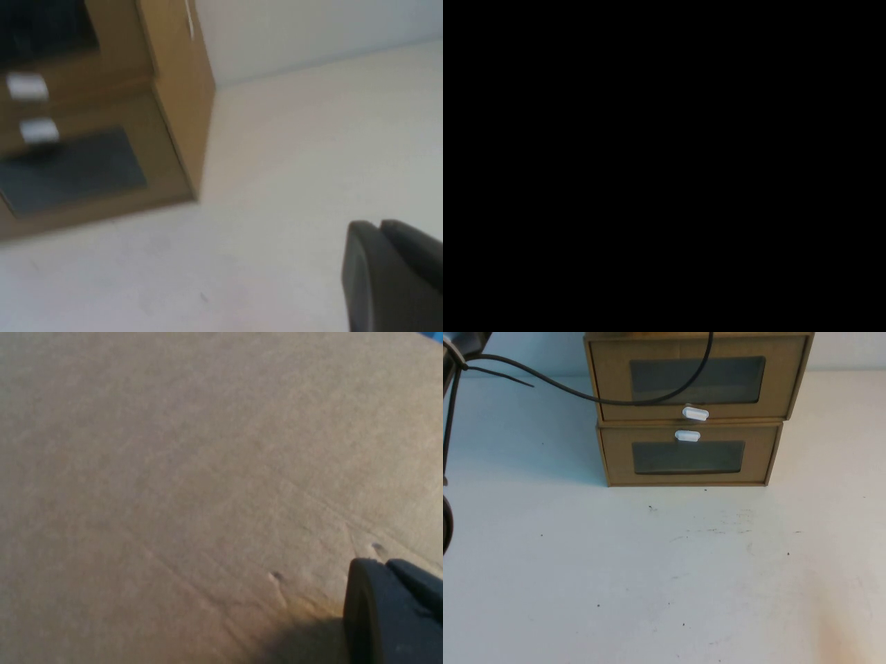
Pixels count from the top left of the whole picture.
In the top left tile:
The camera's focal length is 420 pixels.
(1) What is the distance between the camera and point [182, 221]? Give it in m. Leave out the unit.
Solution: 0.451
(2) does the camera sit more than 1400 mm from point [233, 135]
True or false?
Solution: false
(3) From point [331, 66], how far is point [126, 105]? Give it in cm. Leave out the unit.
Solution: 42.6
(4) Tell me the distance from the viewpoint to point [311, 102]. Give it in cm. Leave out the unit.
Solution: 60.7
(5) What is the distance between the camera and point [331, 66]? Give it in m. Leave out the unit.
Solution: 0.703
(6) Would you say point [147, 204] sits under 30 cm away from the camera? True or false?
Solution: false
